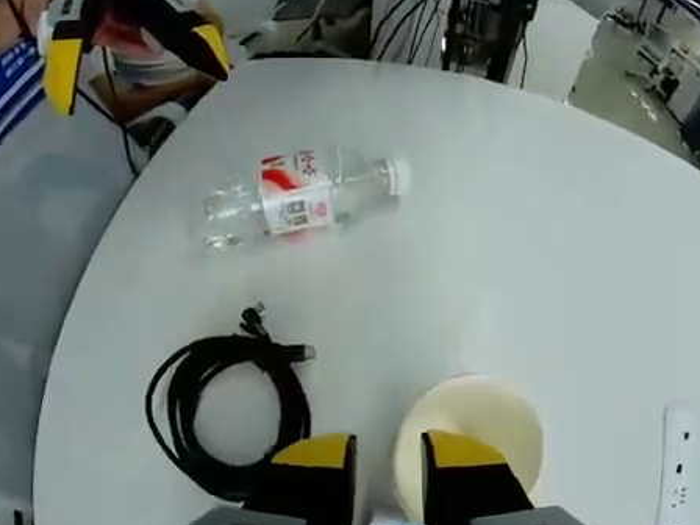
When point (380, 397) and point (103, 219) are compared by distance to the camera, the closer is point (380, 397).
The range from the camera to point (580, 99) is 189.8 cm.
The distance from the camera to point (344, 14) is 158.5 cm.
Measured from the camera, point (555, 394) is 19.0 cm away.
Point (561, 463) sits 16.3 cm from the camera.
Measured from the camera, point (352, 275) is 24.6 cm away.
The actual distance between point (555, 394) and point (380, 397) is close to 12.9 cm.
